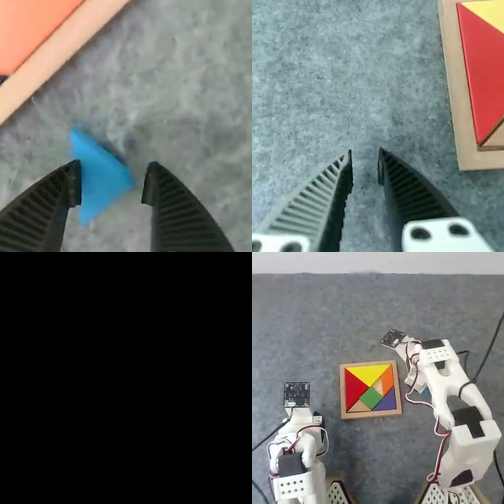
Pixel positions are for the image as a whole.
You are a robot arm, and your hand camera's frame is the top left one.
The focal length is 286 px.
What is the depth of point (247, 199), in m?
0.139
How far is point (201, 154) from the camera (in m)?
0.128
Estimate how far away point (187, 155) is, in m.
0.128
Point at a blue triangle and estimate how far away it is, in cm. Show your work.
Position in the image: (98, 180)
Edges: (81, 175), (127, 169)
Apparent size = sqrt((127 - 81)^2 + (175 - 169)^2) = 46 px
Physical size ≈ 2.0 cm
Distance = focal length * physical size / apparent size = 286 * 2.0 / 46 = 12.4 cm
